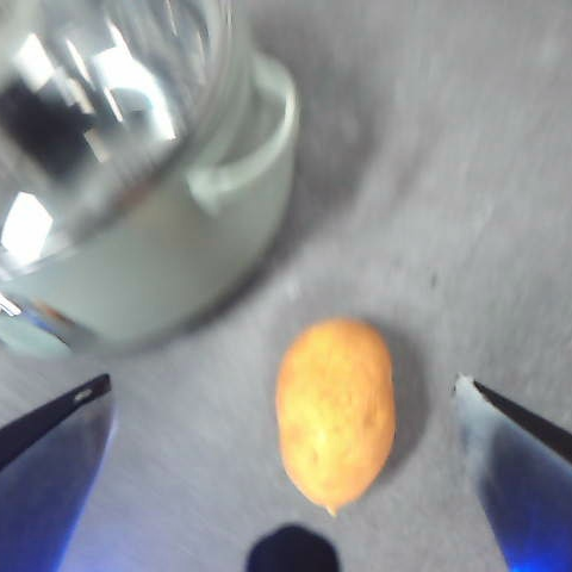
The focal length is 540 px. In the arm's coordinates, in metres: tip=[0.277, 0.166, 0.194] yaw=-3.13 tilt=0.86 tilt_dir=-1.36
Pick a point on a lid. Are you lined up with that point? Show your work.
Lid: at (32, 161)
Where the gripper would land if lowered straight down: (344, 464)
Offset right in the picture ≈ -0.215 m
Offset up in the picture ≈ 0.214 m
Picture right, in the arm's axes = (cos(yaw), sin(yaw)) = (cos(-3.13), sin(-3.13)) = (-1.000, -0.012)
Picture up, in the arm's axes = (-sin(yaw), cos(yaw)) = (0.012, -1.000)
Move = offset right · picture right + offset up · picture up = -0.215 · (-1.000, -0.012) + 0.214 · (0.012, -1.000) = (0.218, -0.211) m
Goal = tip + move = (0.277, 0.166) + (0.218, -0.211) = (0.495, -0.045) m
Distance to move = √(0.218² + (-0.211)²) = 0.303 m
Lined up (within 0.02 m)? 0.303 ≥ 0.02, so no
